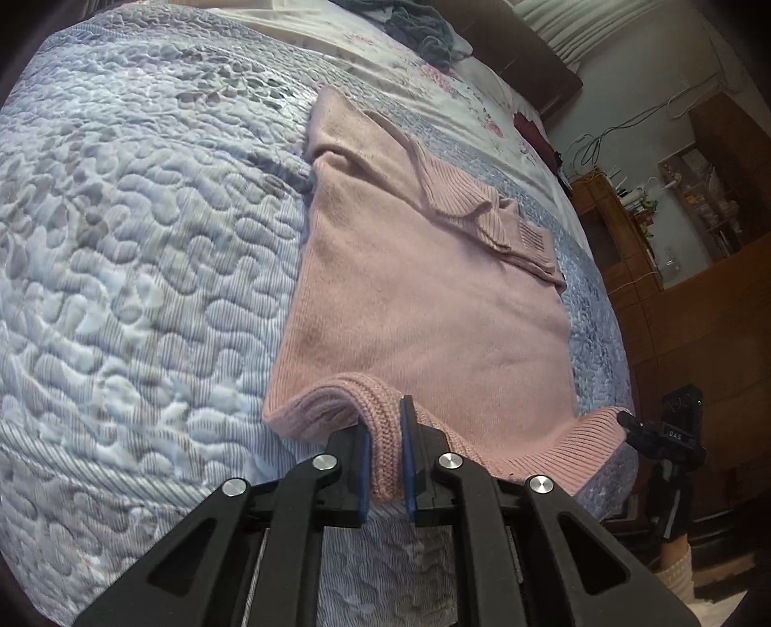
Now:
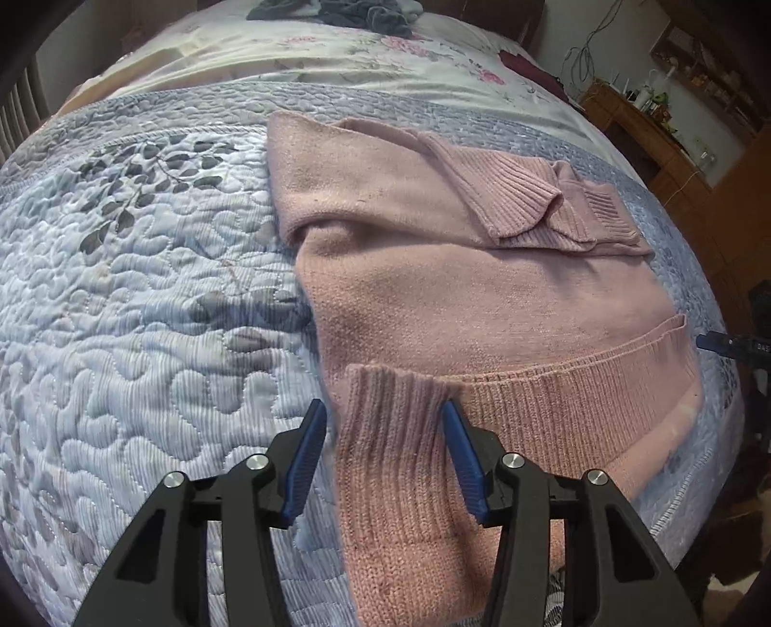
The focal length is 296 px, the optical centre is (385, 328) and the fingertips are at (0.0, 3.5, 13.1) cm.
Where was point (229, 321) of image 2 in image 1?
[267, 169]
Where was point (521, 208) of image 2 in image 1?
[459, 202]
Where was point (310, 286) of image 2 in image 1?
[320, 172]
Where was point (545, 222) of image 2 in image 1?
[474, 219]
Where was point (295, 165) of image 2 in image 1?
[329, 119]
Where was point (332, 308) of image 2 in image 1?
[328, 186]
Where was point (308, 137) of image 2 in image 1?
[342, 108]
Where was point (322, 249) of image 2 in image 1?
[331, 161]
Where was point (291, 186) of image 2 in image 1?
[323, 128]
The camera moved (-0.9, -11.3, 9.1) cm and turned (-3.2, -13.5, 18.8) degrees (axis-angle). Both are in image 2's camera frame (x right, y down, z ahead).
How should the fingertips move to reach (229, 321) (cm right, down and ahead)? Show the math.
In image 1: (267, 169)
Lens distortion: too large to triangulate
Depth by eye ≈ 13.8 cm
Right of the camera ≈ -8.1 cm
Down from the camera ≈ -0.3 cm
Offset = (right, down, depth) − fingertips = (-8.1, -0.3, 13.8) − (0.0, 3.5, 13.1) = (-8.1, -3.8, 0.7) cm
Would the fingertips close on that exact spot? no
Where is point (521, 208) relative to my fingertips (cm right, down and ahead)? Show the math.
In image 1: (459, 202)
Lens distortion: noticeable, but triangulation still works here
Without the rotation = (459, 202) rotated by (3.2, 13.5, -18.8) degrees = (487, 141)
Parallax in y = 141 − 208 = -67 px
Pixels from centre = 141 − 328 = -187 px
Depth = (focal length × move down − pixels from centre × move ahead) ÷ parallax = (296 × (-11.3) − (-187) × 9.1) ÷ (-67) = (-3344.8 − (-1701.7)) ÷ (-67) = -1643.1 ÷ (-67) = 24.5 cm
Right of the camera ≈ 13.1 cm
Down from the camera ≈ -11.5 cm
Offset = (right, down, depth) − fingertips = (13.1, -11.5, 24.5) − (0.0, 3.5, 13.1) = (13.1, -15.0, 11.4) cm
Would the fingertips close on that exact spot? no
